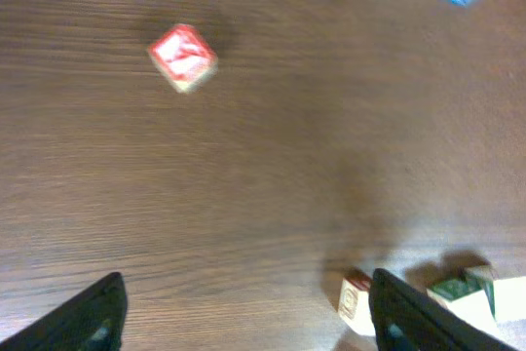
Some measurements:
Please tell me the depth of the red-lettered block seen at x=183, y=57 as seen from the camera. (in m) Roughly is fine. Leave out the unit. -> 0.21
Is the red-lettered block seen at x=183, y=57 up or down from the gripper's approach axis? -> up
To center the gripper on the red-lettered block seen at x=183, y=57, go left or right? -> left
